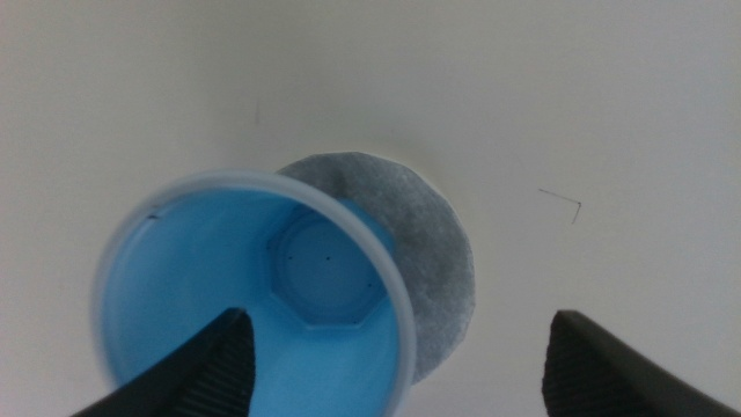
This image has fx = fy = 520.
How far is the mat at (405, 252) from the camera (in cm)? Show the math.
Real size ≈ 8.1 cm
Endpoints: (340, 153), (462, 338)
Apparent size = √((462 − 340)² + (338 − 153)²) = 222 px
Depth = focal length × real size ÷ apparent size = 520 × 8.1 ÷ 222 = 19.0 cm
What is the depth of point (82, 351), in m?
0.207
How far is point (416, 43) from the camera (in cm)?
17.8
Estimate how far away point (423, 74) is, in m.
0.180
